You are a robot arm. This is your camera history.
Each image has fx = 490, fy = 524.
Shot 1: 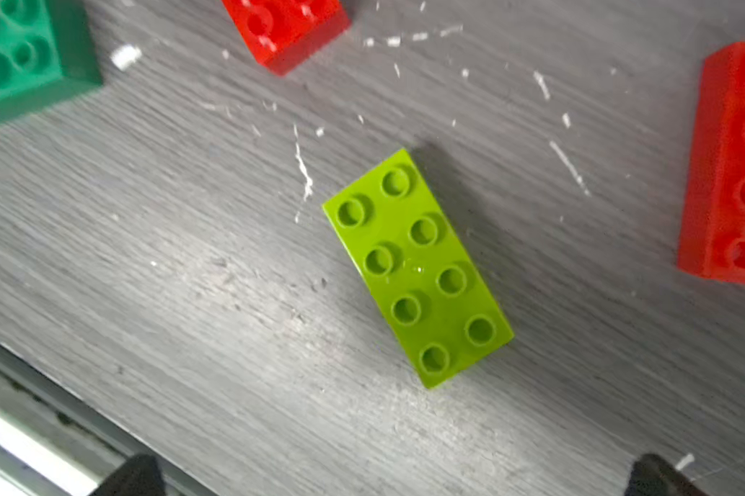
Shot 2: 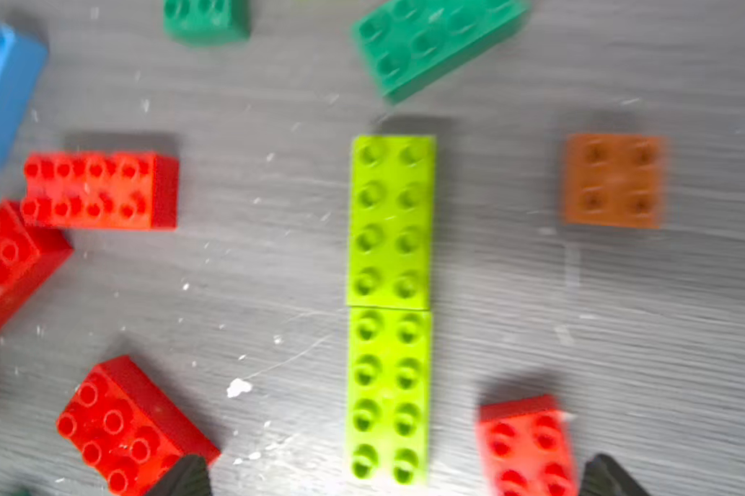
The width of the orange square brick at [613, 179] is 34 mm.
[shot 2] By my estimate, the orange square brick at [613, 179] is 176 mm from the camera.
